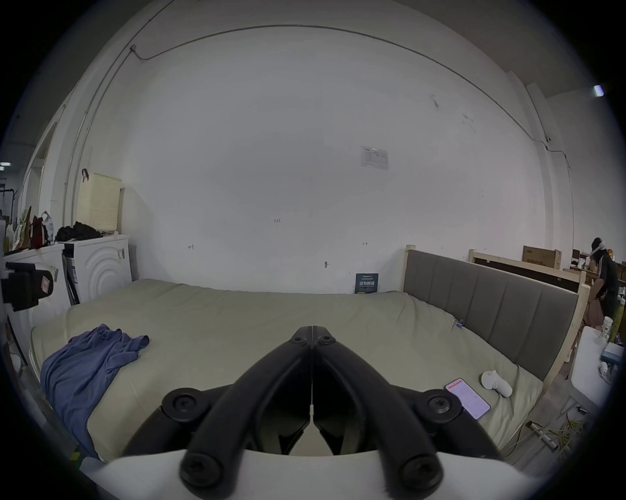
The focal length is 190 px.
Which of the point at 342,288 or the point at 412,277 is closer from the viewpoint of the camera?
the point at 412,277

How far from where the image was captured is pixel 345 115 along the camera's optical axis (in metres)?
1.16

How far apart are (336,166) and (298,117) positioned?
484 mm

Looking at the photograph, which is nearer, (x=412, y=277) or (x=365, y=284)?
(x=412, y=277)

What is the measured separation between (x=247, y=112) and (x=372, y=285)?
5.360 feet

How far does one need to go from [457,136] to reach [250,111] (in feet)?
6.33

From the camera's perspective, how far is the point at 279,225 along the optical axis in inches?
48.02

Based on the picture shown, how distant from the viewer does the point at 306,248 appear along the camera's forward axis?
1.25 meters

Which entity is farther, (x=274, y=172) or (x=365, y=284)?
(x=365, y=284)

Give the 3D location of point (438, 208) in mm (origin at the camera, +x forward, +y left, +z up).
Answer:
(1311, -1059, 350)

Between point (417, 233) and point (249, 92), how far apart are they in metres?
1.76

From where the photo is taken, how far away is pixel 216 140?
1.10 m

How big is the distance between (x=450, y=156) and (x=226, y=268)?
6.995 feet

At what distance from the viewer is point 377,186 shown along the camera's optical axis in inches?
49.06

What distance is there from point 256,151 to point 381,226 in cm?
104.5

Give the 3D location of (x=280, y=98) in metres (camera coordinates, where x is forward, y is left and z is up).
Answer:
(1.099, 0.248, 1.173)

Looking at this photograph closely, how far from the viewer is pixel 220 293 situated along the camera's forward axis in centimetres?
105.0

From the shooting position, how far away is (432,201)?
1300 mm

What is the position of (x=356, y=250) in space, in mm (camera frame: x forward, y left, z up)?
(1285, -307, -3)

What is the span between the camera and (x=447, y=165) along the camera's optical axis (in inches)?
50.20

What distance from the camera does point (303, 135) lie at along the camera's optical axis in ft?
3.80
